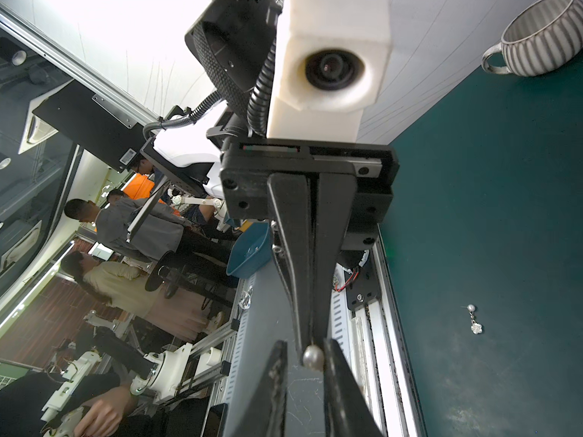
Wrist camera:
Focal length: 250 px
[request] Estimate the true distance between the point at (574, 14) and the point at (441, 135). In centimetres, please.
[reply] Approximately 22.3 cm
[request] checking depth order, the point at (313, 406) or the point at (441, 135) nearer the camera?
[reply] The point at (313, 406)
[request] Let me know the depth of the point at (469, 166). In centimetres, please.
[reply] Approximately 42.8 cm
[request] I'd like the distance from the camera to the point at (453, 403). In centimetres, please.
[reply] Approximately 29.0 cm
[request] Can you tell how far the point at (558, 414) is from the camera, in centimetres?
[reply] Approximately 22.9 cm
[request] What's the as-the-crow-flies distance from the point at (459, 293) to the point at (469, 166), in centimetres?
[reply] Approximately 21.2 cm
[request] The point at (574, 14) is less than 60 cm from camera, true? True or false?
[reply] True
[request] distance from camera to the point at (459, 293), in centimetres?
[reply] Approximately 34.1 cm
